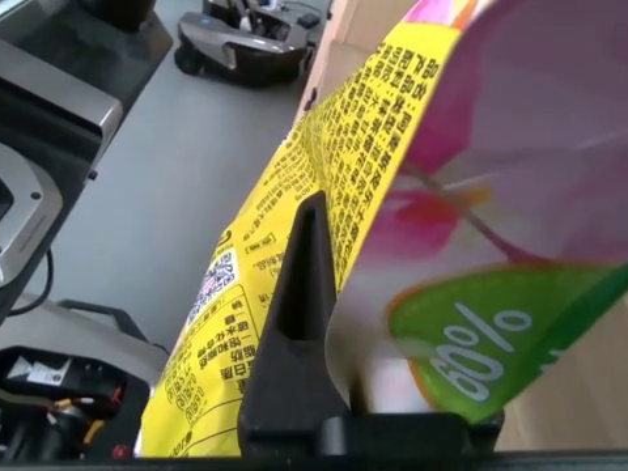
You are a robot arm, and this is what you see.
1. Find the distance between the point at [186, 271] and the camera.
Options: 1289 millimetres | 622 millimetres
1289 millimetres
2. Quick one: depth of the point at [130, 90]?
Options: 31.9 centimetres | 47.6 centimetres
47.6 centimetres
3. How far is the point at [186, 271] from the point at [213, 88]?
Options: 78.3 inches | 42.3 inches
42.3 inches
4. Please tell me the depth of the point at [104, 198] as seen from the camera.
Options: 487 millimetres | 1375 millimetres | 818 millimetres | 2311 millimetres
1375 millimetres
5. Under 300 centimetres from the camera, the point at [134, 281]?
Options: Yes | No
Yes
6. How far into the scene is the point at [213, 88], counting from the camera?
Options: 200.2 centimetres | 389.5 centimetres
200.2 centimetres
